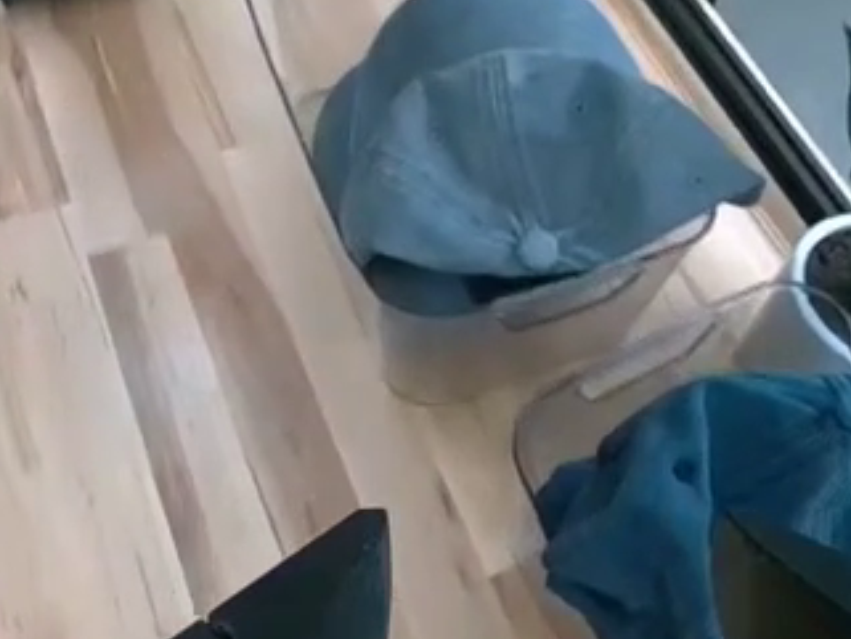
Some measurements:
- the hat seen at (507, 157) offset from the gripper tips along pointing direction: 30 cm
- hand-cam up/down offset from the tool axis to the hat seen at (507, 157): 2 cm up
